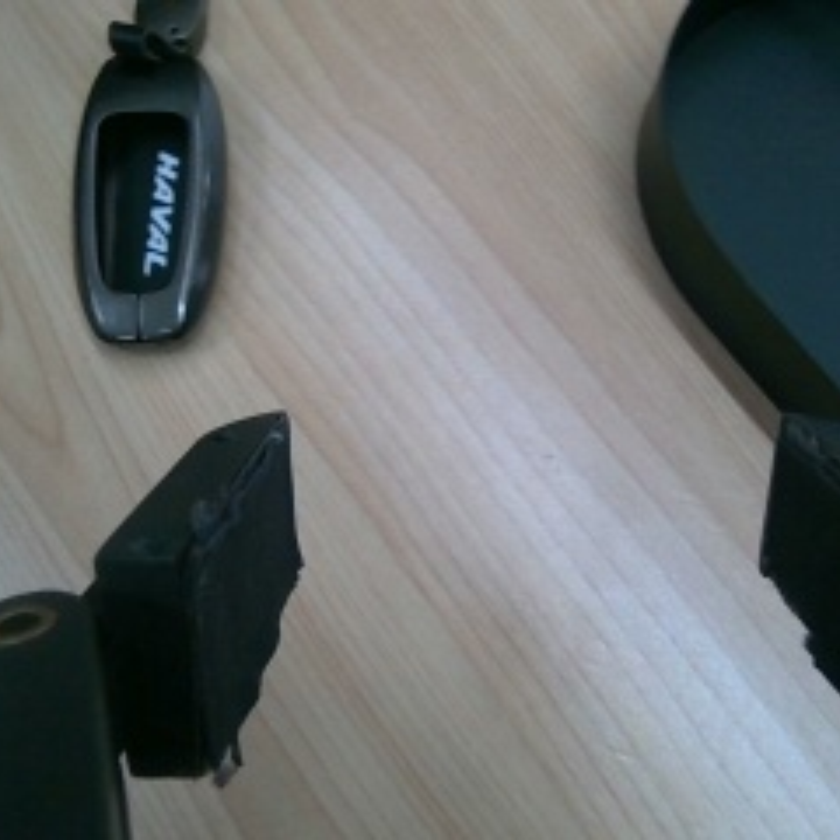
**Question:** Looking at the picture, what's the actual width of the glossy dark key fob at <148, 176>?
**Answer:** around 0.039m

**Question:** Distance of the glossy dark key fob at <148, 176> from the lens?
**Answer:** around 0.209m

